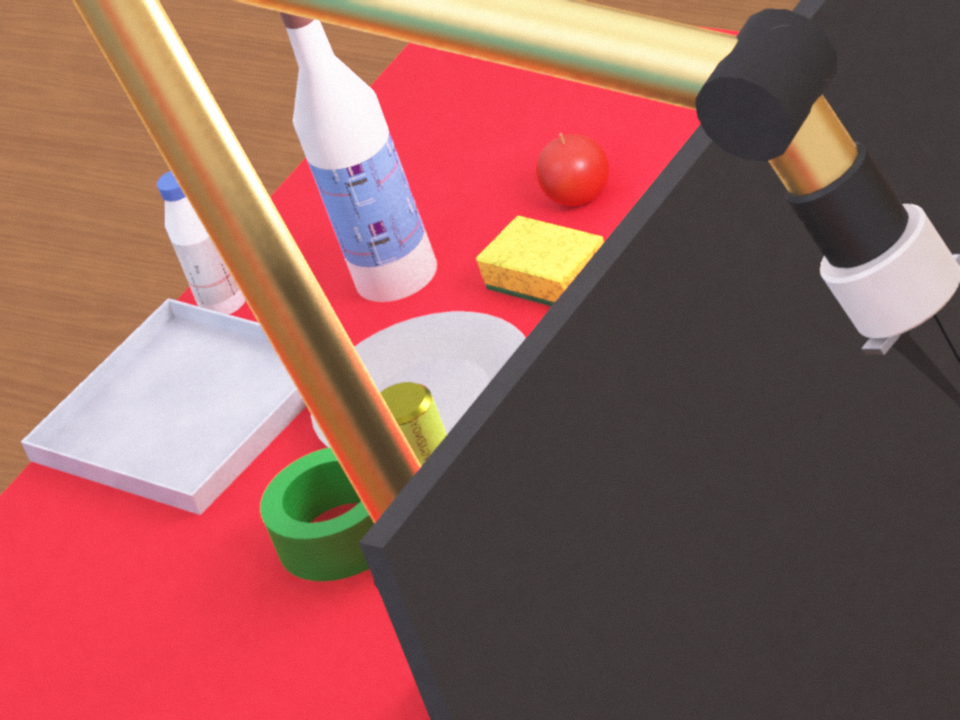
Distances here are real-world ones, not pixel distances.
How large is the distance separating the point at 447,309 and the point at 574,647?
2.361 feet

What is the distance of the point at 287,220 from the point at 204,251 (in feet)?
0.503

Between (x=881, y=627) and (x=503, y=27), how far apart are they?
813 mm

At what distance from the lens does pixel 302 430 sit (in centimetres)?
334.4

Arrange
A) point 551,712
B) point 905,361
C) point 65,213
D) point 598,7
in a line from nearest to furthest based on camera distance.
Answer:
point 598,7 < point 551,712 < point 905,361 < point 65,213

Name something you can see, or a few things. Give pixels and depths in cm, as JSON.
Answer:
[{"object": "bottle", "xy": [197, 252], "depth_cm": 346.6}]

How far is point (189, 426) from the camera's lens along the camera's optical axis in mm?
3390

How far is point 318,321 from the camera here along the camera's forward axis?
2.813 meters

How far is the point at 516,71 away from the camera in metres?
3.686

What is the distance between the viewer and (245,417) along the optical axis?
3.377 m

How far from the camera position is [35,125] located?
214.13 inches

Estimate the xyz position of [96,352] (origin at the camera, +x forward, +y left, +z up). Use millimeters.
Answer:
(4968, 491, 10)

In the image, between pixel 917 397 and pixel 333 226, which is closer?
pixel 917 397

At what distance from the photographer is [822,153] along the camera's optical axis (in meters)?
2.451

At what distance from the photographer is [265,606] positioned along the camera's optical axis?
10.414ft

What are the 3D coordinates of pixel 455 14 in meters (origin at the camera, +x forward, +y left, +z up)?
(2.514, 0.016, 0.224)

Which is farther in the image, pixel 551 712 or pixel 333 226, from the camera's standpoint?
pixel 333 226

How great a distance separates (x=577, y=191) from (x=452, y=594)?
89.6 cm
